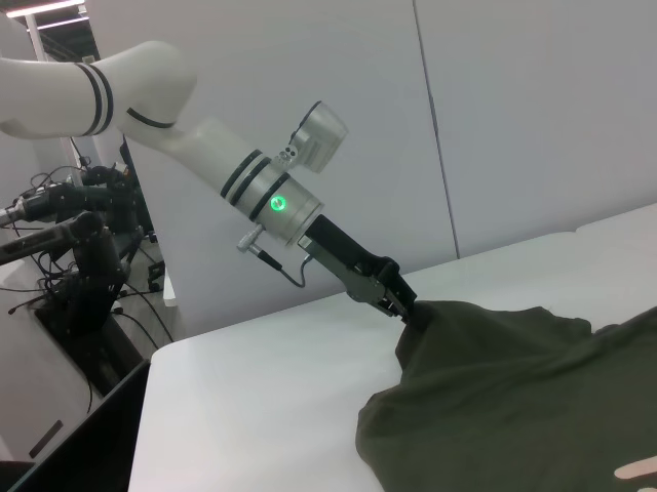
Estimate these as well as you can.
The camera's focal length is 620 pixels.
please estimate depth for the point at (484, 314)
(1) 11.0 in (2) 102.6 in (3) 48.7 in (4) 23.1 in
4
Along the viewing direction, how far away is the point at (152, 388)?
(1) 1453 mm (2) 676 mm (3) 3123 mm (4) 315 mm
2
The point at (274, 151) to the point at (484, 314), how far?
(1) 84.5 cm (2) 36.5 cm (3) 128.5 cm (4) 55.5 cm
2
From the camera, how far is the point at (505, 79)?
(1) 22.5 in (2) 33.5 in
2
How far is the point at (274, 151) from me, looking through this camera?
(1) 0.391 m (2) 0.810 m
2
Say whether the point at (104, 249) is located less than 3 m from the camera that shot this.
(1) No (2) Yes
2
